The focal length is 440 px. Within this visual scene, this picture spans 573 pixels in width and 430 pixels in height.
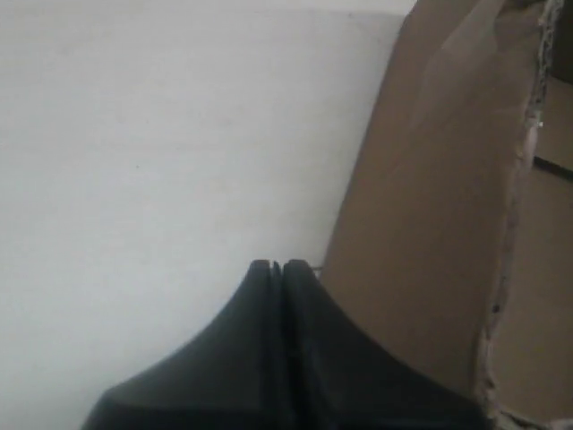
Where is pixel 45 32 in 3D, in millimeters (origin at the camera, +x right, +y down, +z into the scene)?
(-187, -127, 348)

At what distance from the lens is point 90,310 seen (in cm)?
27.8

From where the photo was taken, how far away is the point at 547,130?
369mm

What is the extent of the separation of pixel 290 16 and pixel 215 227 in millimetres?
209

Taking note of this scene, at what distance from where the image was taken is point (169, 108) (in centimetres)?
34.1

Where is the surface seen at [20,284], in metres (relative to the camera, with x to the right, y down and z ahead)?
(-0.165, 0.056, 0.277)

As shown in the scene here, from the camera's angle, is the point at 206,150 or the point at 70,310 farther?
the point at 206,150

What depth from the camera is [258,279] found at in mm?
101

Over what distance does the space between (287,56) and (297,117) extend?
6.0cm

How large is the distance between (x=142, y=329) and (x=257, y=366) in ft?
0.777

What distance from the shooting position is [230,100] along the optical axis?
0.353m

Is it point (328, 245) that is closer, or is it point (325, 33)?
point (328, 245)

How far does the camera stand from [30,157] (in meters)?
0.309

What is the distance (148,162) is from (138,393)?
0.929ft

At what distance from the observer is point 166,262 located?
0.297 m

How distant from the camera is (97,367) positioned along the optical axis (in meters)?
0.267

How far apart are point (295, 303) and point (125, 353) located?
21.8 centimetres

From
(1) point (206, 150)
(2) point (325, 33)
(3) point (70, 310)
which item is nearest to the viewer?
(3) point (70, 310)

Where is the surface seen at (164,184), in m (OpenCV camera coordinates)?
(-0.087, -0.008, 0.317)

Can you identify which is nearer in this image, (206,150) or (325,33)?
(206,150)

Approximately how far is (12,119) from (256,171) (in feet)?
0.579

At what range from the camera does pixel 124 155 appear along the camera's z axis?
1.052 ft

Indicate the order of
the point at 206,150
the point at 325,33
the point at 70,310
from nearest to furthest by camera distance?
the point at 70,310
the point at 206,150
the point at 325,33
